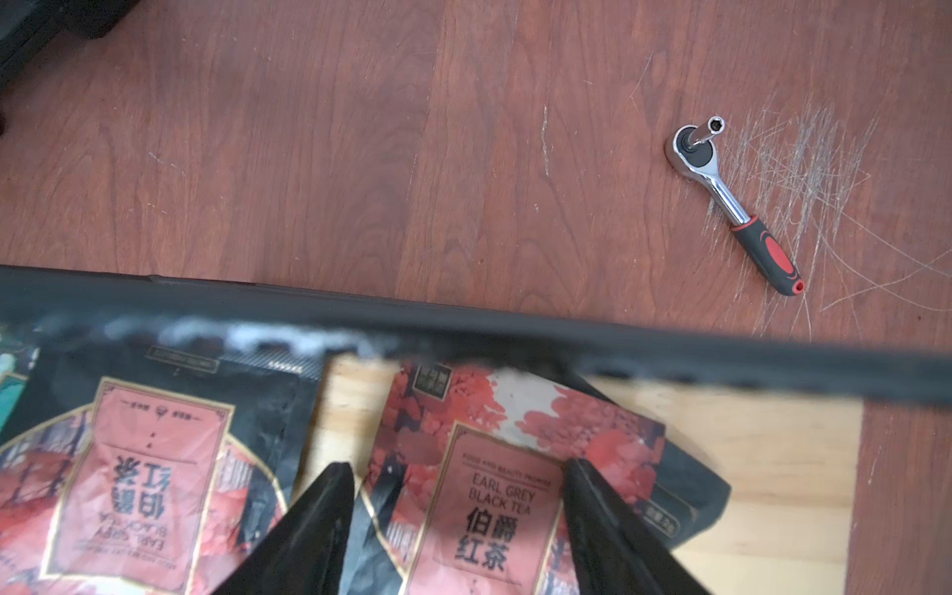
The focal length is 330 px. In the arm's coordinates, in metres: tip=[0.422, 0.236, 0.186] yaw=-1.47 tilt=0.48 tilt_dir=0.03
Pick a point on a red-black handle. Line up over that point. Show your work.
Red-black handle: pixel (751, 234)
Going straight down, the gripper lands at: (466, 484)
Error right in the image ~ 0.231 m
Error up in the image ~ 0.099 m
Image right, in the arm's axes = (cos(yaw), sin(yaw)) = (cos(-1.47), sin(-1.47)) = (0.101, -0.995)
Image up, in the arm's axes = (-sin(yaw), cos(yaw)) = (0.995, 0.101)
Move = error right * image right + error up * image up = 0.231 * (0.101, -0.995) + 0.099 * (0.995, 0.101) = (0.122, -0.220) m
Goal = tip + move = (0.422, 0.236) + (0.122, -0.220) = (0.544, 0.016) m
Distance to move = sqrt(0.122**2 + (-0.220)**2) = 0.252 m
Lined up before the move (within 0.02 m)? 0.252 >= 0.02, so no
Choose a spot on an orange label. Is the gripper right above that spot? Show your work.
Orange label: pixel (127, 525)
Going straight down, the gripper lands at: (466, 484)
Error right in the image ~ -0.092 m
Error up in the image ~ -0.010 m
Image right, in the arm's axes = (cos(yaw), sin(yaw)) = (cos(-1.47), sin(-1.47)) = (0.101, -0.995)
Image up, in the arm's axes = (-sin(yaw), cos(yaw)) = (0.995, 0.101)
Move = error right * image right + error up * image up = -0.092 * (0.101, -0.995) + (-0.010) * (0.995, 0.101) = (-0.019, 0.091) m
Goal = tip + move = (0.422, 0.236) + (-0.019, 0.091) = (0.403, 0.327) m
Distance to move = sqrt((-0.019)**2 + 0.091**2) = 0.093 m
Lined up (within 0.02 m)? 0.093 >= 0.02, so no
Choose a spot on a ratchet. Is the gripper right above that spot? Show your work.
Ratchet: pixel (692, 153)
Going straight down, the gripper lands at: (466, 484)
Error right in the image ~ 0.184 m
Error up in the image ~ 0.157 m
Image right, in the arm's axes = (cos(yaw), sin(yaw)) = (cos(-1.47), sin(-1.47)) = (0.101, -0.995)
Image up, in the arm's axes = (-sin(yaw), cos(yaw)) = (0.995, 0.101)
Move = error right * image right + error up * image up = 0.184 * (0.101, -0.995) + 0.157 * (0.995, 0.101) = (0.175, -0.167) m
Goal = tip + move = (0.422, 0.236) + (0.175, -0.167) = (0.597, 0.069) m
Distance to move = sqrt(0.175**2 + (-0.167)**2) = 0.242 m
Lined up (within 0.02 m)? 0.242 >= 0.02, so no
